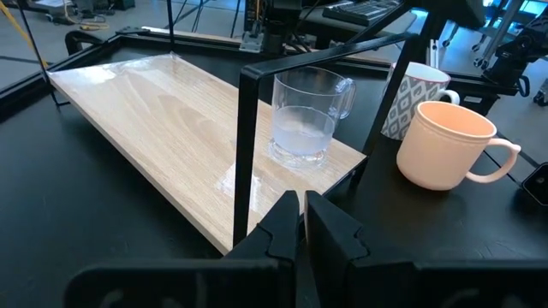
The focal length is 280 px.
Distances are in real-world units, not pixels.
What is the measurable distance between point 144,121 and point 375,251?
0.322 metres

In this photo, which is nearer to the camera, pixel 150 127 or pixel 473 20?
pixel 473 20

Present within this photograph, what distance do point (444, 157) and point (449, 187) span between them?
0.055m

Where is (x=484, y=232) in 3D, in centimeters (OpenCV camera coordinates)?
(23.6, 8.5, 31.1)

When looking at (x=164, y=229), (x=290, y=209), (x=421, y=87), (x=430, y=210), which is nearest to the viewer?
(x=290, y=209)

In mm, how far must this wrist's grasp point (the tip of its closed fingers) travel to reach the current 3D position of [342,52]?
100

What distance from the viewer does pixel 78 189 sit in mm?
296

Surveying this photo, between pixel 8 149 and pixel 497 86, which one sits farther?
pixel 497 86

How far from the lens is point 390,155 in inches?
16.39

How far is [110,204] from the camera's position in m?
0.286

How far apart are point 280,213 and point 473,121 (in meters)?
0.352

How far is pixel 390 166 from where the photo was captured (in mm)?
394

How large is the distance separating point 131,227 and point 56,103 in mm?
296

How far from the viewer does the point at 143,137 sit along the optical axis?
30.1 centimetres

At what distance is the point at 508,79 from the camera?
0.716 metres

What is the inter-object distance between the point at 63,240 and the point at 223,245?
155mm

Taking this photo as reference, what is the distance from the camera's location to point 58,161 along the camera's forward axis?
0.328 meters

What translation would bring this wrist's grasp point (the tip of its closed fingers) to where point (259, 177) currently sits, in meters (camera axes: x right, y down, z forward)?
(-0.027, 0.002, 0.171)

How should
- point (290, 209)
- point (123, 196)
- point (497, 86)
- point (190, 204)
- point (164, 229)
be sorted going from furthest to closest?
point (497, 86)
point (123, 196)
point (164, 229)
point (190, 204)
point (290, 209)

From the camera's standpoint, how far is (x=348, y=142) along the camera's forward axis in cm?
43.8

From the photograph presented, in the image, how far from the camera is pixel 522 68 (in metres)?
0.691

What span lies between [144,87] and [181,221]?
21.4cm

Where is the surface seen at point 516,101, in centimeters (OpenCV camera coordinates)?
(274.4, -63.4, 312.9)

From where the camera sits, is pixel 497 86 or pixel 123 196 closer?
pixel 123 196

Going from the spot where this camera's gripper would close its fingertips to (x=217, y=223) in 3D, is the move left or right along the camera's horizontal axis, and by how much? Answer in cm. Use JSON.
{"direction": "left", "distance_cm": 5.9}

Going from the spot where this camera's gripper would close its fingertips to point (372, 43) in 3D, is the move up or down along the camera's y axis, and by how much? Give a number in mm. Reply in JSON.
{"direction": "up", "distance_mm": 99}

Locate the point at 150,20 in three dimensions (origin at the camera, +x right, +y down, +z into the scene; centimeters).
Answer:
(-192.9, -208.3, 421.1)
